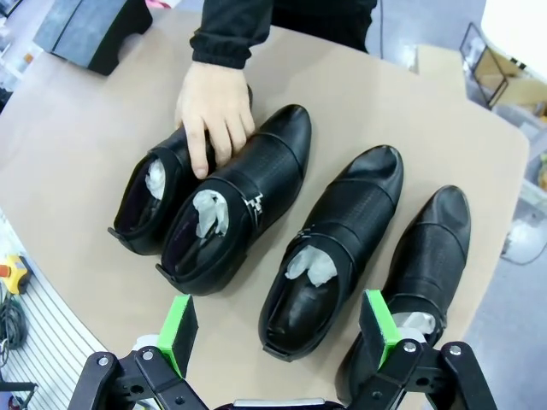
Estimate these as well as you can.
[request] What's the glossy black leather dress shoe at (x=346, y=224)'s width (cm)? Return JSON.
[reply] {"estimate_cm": 7.3}
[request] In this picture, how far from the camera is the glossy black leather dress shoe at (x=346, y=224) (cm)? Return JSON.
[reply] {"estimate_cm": 29.6}
